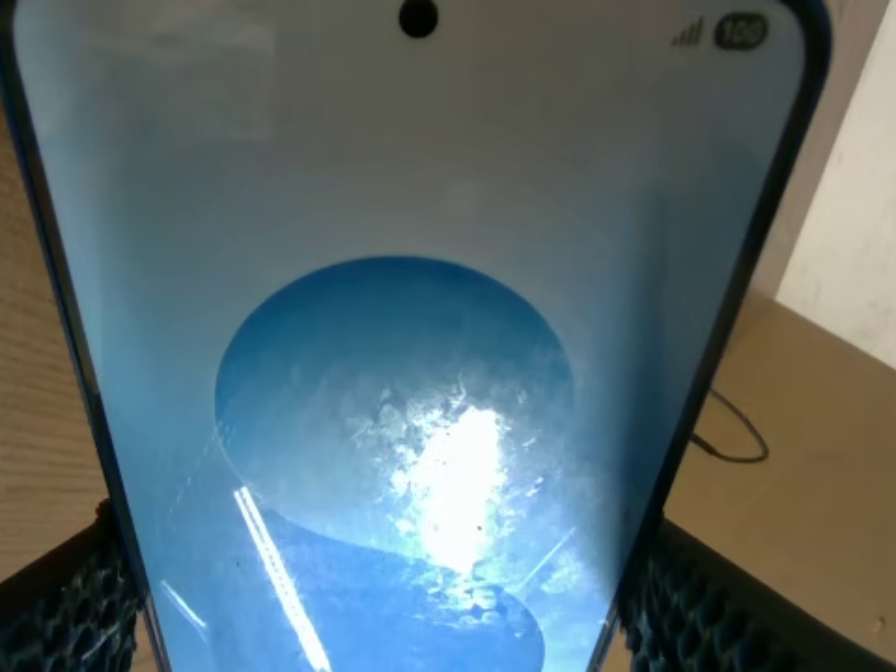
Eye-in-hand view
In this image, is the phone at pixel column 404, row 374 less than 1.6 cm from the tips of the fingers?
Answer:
No
